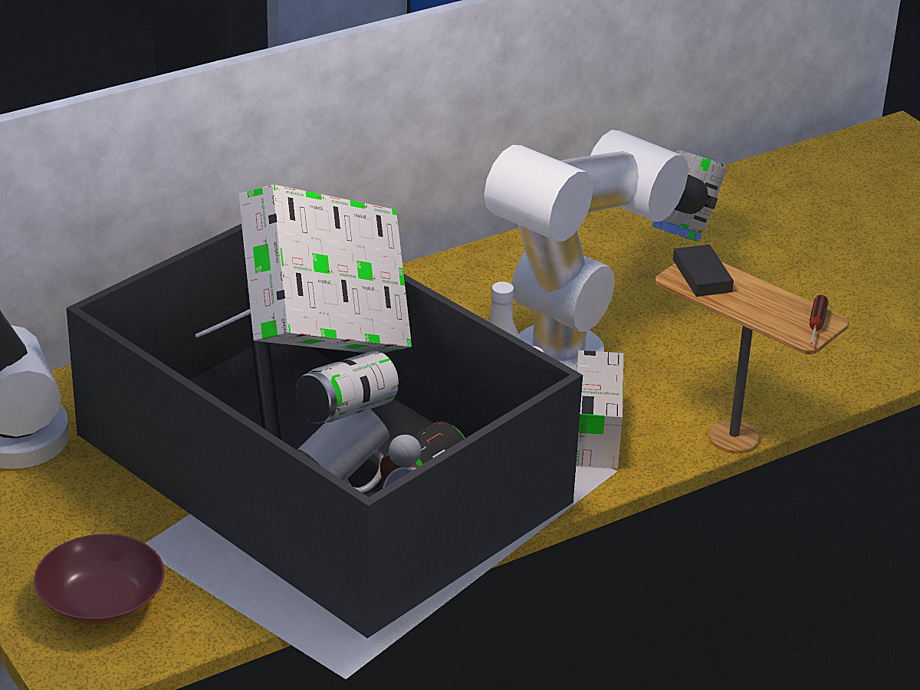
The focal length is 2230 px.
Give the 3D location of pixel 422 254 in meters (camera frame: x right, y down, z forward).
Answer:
(-0.063, -0.150, 3.710)

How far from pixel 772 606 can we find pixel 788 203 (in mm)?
774

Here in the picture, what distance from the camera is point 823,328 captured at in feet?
10.033

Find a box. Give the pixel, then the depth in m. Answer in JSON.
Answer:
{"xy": [600, 409], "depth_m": 3.143}

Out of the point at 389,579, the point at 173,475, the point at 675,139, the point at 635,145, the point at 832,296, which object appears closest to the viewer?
the point at 389,579

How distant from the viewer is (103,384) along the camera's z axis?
3.096 metres

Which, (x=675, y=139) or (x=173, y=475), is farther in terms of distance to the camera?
(x=675, y=139)

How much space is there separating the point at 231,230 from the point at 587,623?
116.5 centimetres

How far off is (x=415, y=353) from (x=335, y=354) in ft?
0.626

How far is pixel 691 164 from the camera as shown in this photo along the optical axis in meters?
3.492

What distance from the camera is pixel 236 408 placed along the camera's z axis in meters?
3.268

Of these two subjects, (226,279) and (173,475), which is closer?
(173,475)

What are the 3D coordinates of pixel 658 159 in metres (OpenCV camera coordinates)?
(0.288, -0.270, 3.241)

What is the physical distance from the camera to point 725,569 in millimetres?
4164

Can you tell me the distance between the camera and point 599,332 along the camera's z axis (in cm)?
346.4

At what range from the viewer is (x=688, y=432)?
10.696 feet

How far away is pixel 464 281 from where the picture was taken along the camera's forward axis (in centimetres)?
356.9

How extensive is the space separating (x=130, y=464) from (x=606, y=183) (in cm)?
78.2
